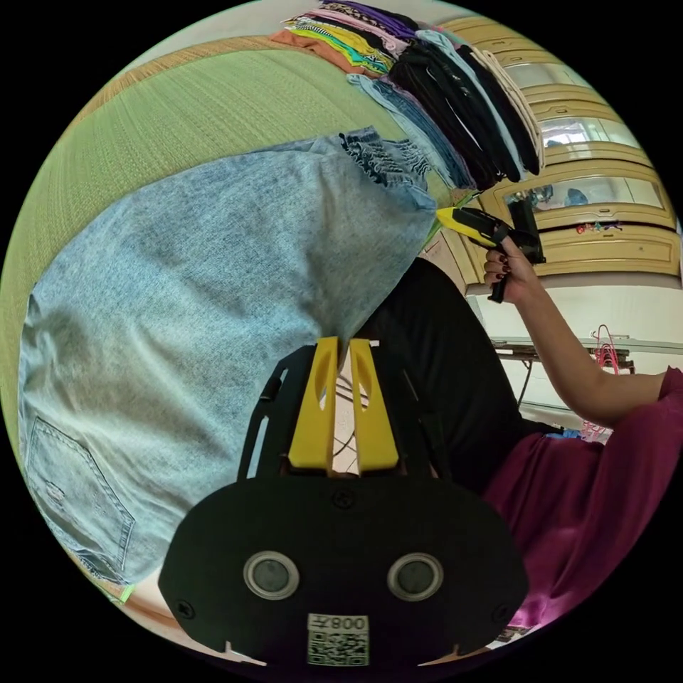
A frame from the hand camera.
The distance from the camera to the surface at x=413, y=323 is 42.3 cm.
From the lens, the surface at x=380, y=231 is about 37.0 cm away.
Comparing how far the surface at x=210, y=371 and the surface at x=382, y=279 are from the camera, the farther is the surface at x=382, y=279.
